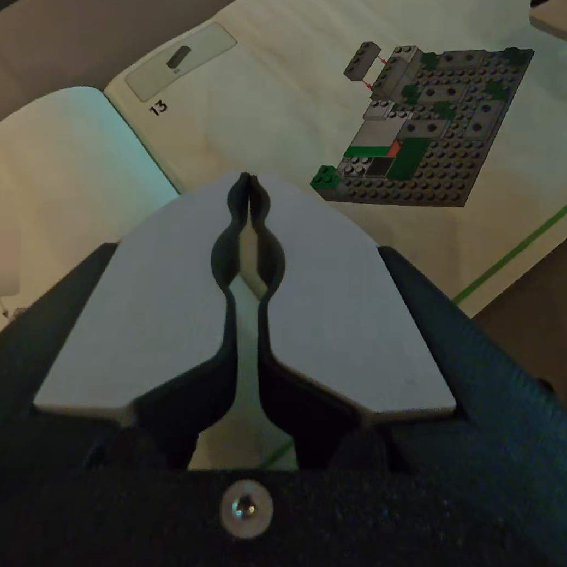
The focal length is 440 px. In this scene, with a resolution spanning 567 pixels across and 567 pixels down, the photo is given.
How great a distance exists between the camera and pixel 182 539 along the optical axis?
52 millimetres

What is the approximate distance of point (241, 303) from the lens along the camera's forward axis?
162mm

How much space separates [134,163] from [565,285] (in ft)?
0.55

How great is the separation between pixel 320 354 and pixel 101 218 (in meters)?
0.12

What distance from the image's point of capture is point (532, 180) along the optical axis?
170 mm

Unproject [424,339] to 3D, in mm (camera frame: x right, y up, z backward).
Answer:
(23, -8, -79)

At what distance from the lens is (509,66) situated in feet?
0.59

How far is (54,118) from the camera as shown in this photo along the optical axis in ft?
0.56

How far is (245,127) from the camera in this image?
182mm

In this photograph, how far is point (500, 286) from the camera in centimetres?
16.2

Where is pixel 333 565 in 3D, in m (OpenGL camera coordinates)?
(0.005, -0.028, -0.051)

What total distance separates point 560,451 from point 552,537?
0.01 meters

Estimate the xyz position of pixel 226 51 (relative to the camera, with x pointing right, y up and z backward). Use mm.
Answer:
(-28, 112, -191)

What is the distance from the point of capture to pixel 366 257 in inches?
3.72

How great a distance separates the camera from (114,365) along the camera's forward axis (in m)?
0.07
